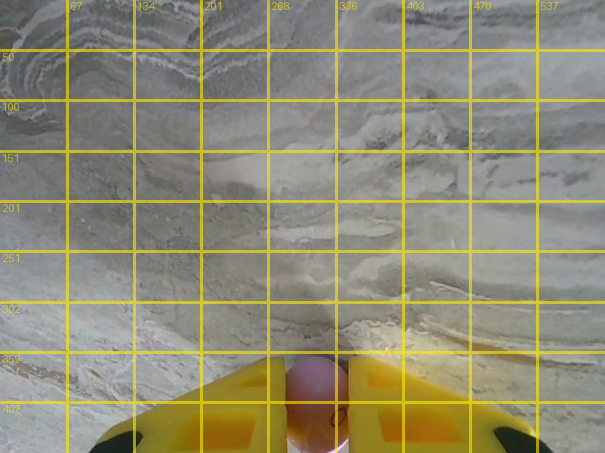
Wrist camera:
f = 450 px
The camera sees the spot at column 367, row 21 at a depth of 6.1 centimeters.
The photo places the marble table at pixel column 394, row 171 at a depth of 7.0 centimeters.
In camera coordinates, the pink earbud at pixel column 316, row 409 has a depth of 8.6 centimeters.
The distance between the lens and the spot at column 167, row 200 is 9.3 centimeters.
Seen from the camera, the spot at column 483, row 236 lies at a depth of 7.0 centimeters.
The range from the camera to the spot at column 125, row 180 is 9.5 centimeters.
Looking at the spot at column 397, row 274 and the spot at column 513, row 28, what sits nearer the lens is the spot at column 513, row 28.
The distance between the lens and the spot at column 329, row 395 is 8.7 centimeters.
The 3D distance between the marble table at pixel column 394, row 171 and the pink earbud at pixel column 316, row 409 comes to 4.8 centimeters.
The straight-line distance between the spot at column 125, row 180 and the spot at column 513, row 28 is 7.7 centimeters.
